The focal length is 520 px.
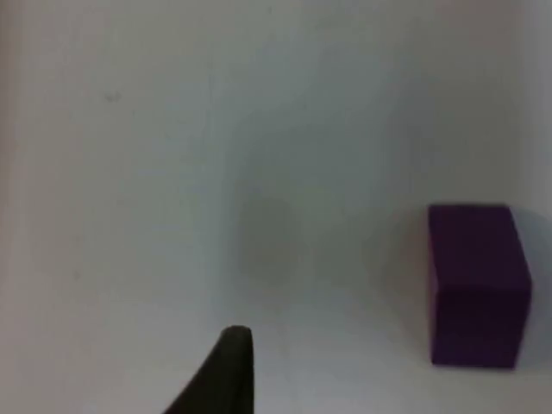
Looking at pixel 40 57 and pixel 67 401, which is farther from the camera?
pixel 40 57

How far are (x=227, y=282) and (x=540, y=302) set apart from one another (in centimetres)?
11.8

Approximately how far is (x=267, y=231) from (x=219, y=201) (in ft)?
0.081

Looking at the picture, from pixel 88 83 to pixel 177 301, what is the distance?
4.27 inches

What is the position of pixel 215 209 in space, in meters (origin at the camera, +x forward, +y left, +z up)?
(0.221, 0.025, 0.006)

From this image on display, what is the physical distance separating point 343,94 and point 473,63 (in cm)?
5.2

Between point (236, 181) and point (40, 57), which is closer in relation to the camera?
point (236, 181)

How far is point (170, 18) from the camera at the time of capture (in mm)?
239

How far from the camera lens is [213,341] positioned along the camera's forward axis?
0.695 feet

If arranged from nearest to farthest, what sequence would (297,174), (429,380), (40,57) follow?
(429,380) → (297,174) → (40,57)

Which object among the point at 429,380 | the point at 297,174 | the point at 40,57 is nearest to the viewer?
the point at 429,380

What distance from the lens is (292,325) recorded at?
208mm

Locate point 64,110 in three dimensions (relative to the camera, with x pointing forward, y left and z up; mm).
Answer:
(241, 96, 51)

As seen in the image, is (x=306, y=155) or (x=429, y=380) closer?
(x=429, y=380)

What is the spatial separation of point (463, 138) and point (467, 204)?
0.089 feet

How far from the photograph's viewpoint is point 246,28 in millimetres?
232

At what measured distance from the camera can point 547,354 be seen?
0.191 m

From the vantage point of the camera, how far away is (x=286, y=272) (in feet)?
0.694

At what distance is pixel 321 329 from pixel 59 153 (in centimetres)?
13.9

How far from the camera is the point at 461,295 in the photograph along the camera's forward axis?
0.548ft

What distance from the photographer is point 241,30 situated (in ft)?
0.763

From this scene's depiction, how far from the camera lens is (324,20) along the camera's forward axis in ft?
0.744

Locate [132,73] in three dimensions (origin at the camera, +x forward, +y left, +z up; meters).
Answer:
(0.238, 0.064, 0.067)
